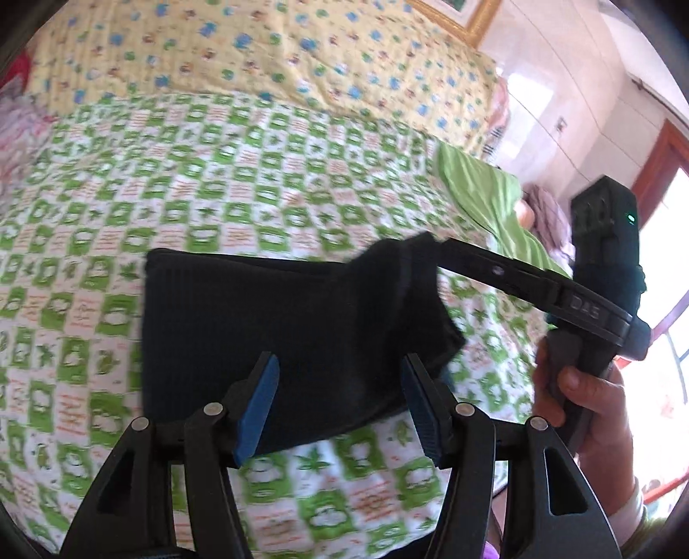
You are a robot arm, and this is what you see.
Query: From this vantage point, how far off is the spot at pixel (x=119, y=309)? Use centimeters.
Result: ~18.3 centimetres
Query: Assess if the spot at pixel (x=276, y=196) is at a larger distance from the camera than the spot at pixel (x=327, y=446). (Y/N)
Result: Y
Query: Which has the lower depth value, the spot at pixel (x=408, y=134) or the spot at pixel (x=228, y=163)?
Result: The spot at pixel (x=228, y=163)
